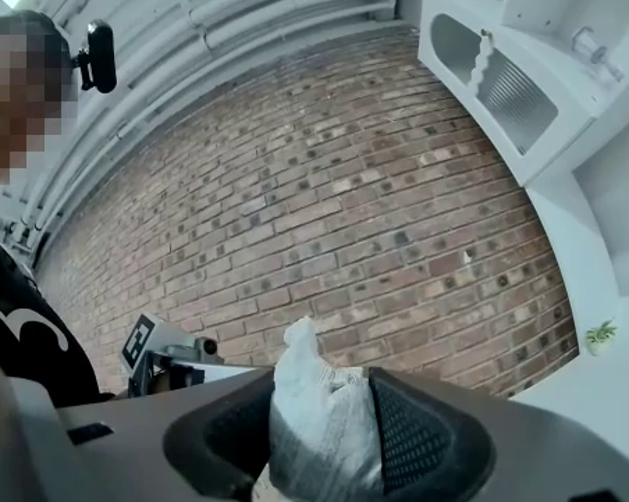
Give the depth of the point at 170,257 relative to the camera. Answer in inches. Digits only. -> 32.4
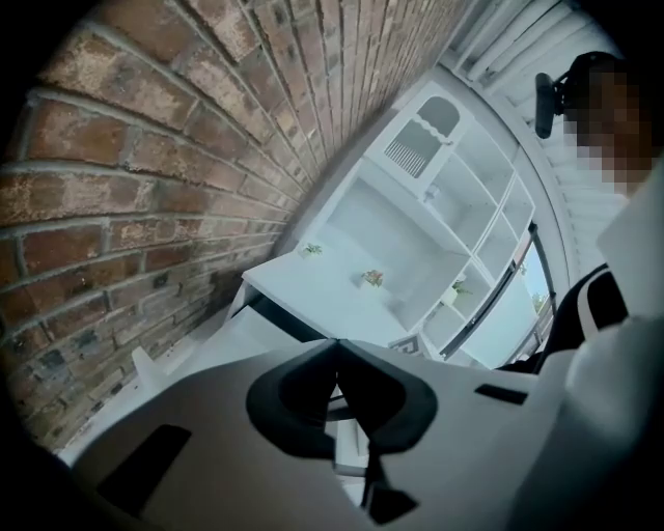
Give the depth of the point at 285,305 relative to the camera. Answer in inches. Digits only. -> 13.3
